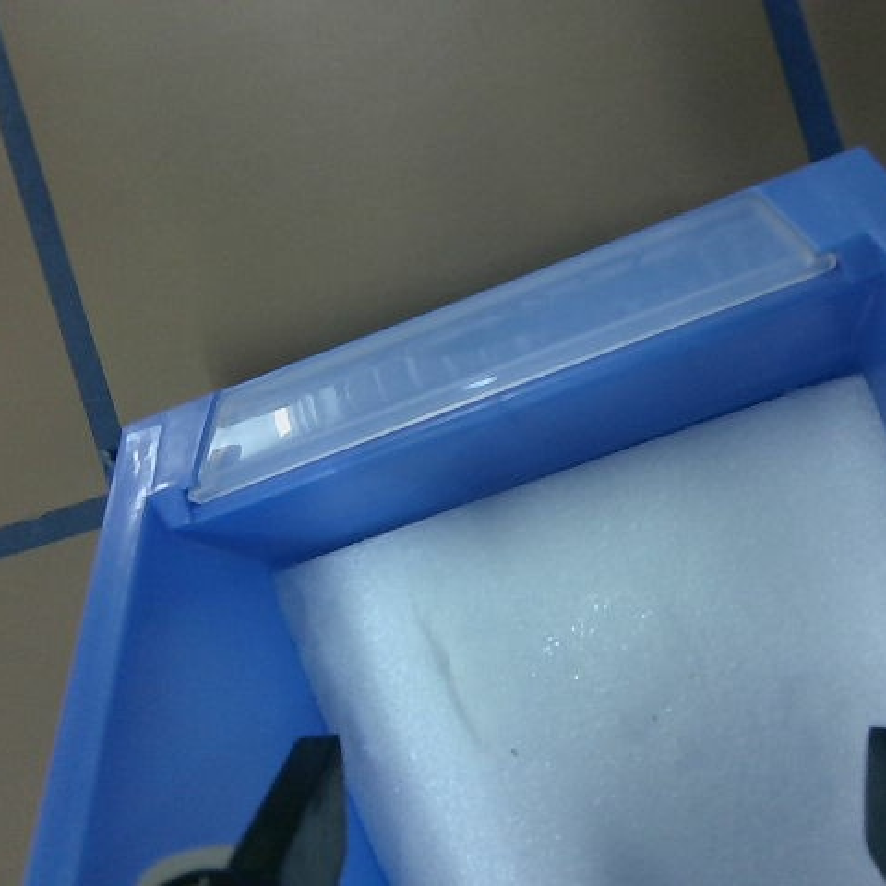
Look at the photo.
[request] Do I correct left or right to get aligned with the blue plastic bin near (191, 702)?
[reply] left
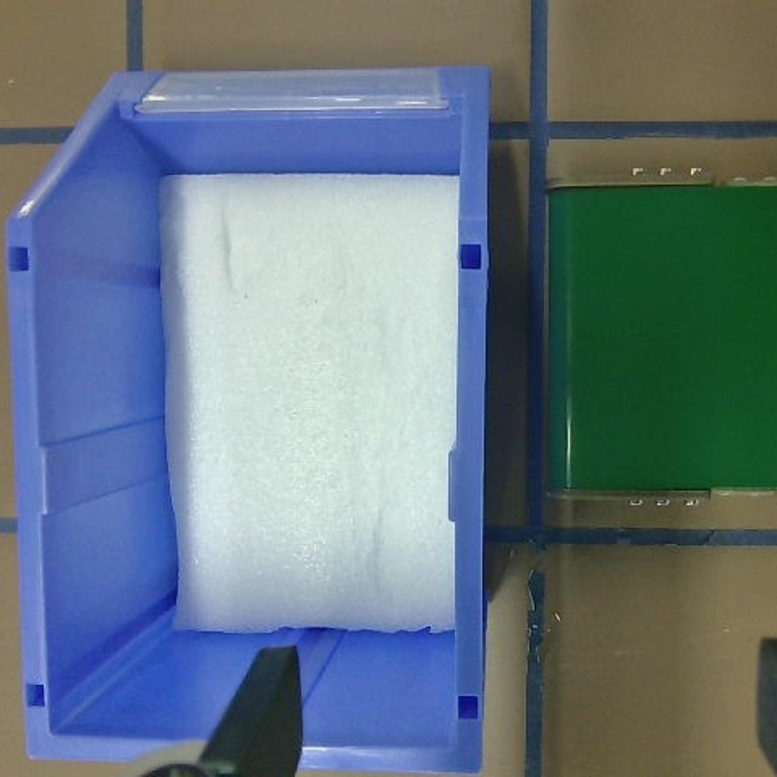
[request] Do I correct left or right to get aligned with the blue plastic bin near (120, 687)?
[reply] left
